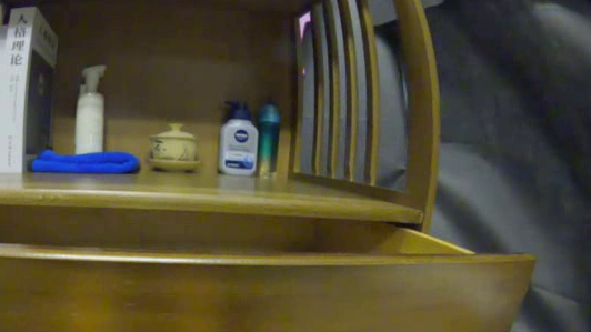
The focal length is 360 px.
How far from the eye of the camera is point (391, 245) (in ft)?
1.115

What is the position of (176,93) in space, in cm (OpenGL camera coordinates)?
(-19.3, 14.7, -58.3)

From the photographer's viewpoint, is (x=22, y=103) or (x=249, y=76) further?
(x=249, y=76)

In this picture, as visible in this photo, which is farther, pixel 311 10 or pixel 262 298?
pixel 311 10

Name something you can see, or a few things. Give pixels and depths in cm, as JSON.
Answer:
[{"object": "white spray bottle", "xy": [90, 112], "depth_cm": 48.2}, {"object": "white lotion bottle", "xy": [239, 144], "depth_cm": 59.4}, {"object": "small lidded pot", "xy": [173, 148], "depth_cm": 50.7}, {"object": "countertop stand books", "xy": [7, 100], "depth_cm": 33.4}, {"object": "folded blue cloth", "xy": [84, 162], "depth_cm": 39.3}]

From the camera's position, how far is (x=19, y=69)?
0.339m

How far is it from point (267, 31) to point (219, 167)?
0.322 metres

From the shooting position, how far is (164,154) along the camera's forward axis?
0.506 meters

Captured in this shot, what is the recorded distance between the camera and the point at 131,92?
550mm

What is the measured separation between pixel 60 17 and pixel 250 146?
43.5cm

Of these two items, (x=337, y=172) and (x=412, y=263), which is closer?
(x=412, y=263)

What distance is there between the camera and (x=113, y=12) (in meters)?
0.535

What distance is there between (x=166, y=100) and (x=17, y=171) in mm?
294

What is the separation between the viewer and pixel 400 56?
1025 millimetres

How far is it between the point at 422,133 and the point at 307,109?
0.305 m

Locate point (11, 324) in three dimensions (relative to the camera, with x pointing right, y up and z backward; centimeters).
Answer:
(-10.3, -6.7, -8.9)

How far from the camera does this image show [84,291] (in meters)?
0.103

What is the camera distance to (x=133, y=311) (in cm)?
11.1
